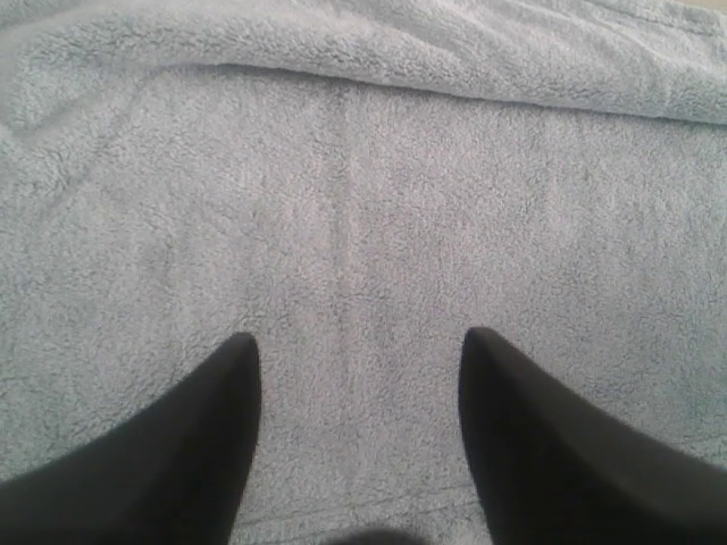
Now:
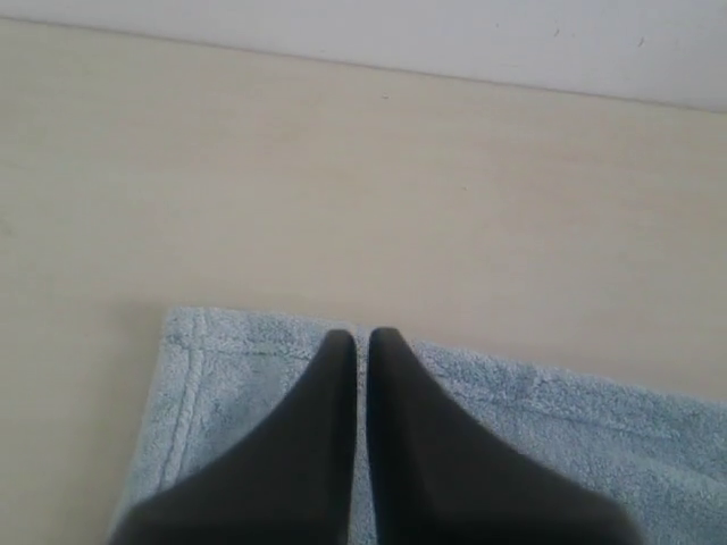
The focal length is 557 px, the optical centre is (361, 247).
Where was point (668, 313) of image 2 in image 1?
out of view
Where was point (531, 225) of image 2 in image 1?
out of view
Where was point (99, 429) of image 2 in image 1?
out of view
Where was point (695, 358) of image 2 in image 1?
out of view
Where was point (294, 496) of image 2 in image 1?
on the gripper
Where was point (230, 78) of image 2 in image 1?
out of view
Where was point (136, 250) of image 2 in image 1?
out of view
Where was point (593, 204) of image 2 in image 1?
out of view
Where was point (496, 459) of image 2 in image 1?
on the gripper
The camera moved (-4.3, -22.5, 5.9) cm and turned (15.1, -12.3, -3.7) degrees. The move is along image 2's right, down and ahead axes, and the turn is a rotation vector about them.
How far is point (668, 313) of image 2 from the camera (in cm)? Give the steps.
Match in image 1: out of view, so can't triangulate
Depth ≈ 30.2 cm
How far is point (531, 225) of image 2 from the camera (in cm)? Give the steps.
Match in image 1: out of view, so can't triangulate
Depth ≈ 32.3 cm
